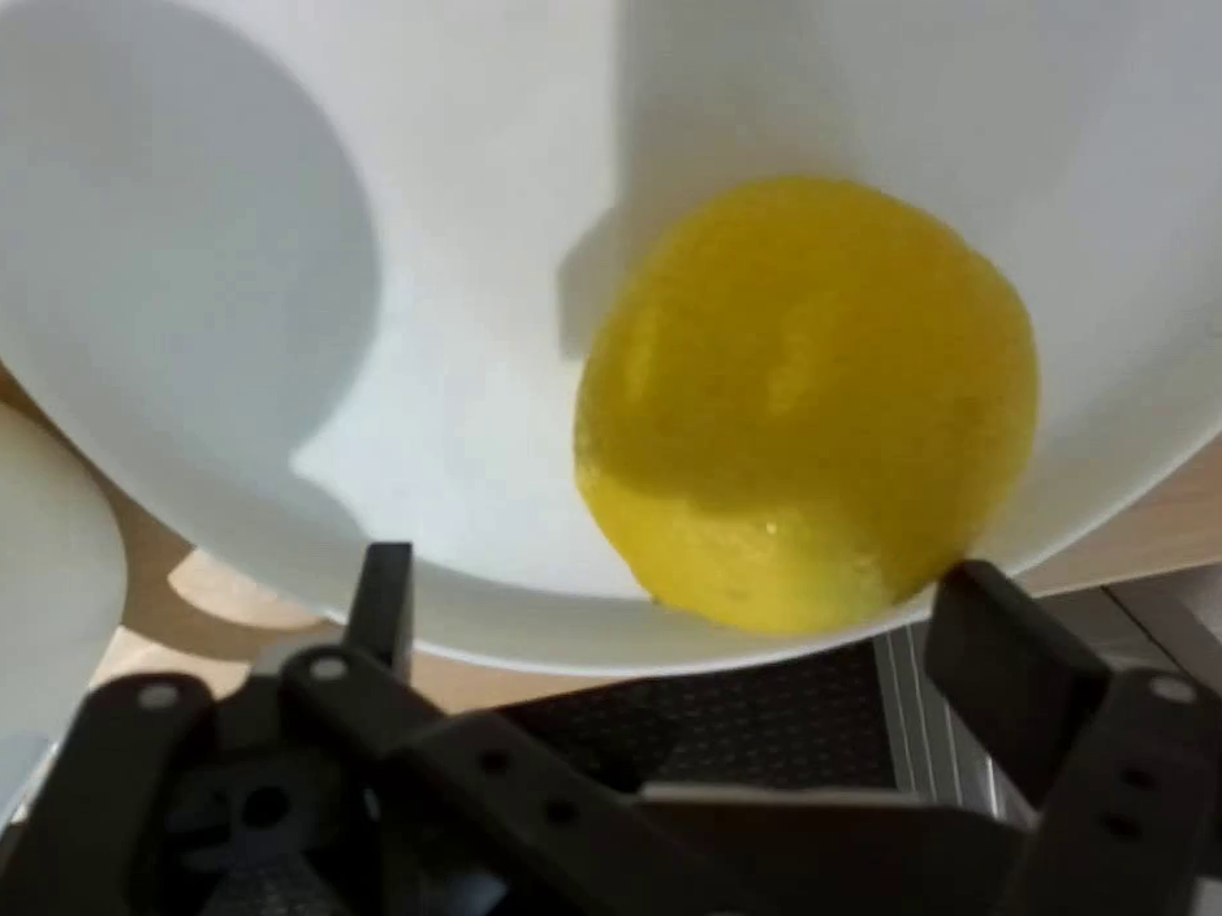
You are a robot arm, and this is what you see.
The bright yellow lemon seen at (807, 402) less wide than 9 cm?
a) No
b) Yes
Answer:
b)
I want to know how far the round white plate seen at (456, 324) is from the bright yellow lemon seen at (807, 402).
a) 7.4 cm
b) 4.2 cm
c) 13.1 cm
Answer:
a)
